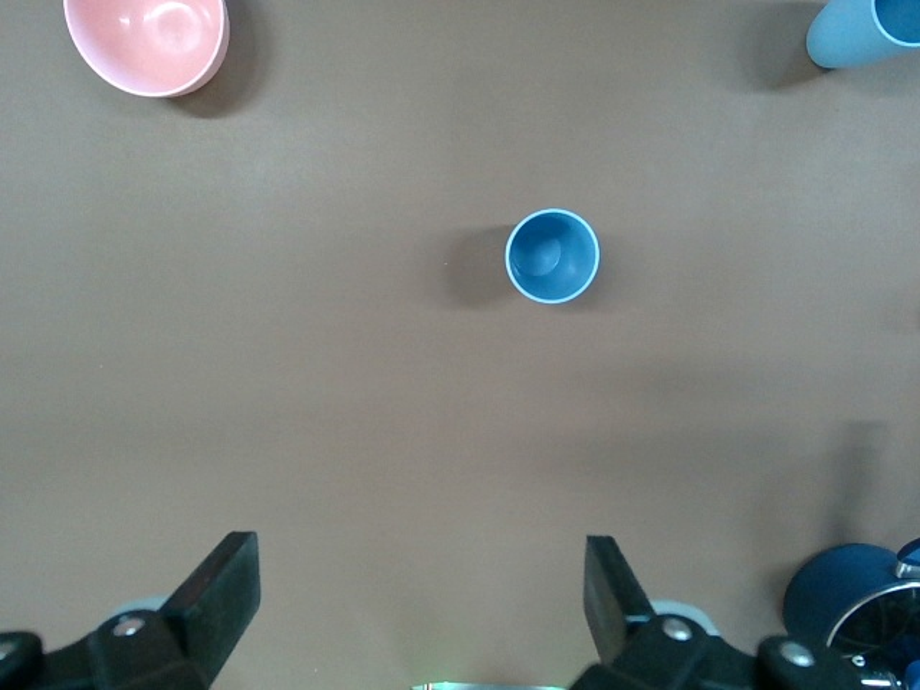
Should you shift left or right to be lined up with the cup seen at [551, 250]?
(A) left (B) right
(B)
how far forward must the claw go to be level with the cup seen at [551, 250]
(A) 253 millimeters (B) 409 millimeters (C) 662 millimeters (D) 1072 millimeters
(B)
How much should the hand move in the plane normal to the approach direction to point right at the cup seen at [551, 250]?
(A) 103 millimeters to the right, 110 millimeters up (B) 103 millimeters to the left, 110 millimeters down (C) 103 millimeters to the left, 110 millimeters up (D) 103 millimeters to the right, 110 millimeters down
(A)
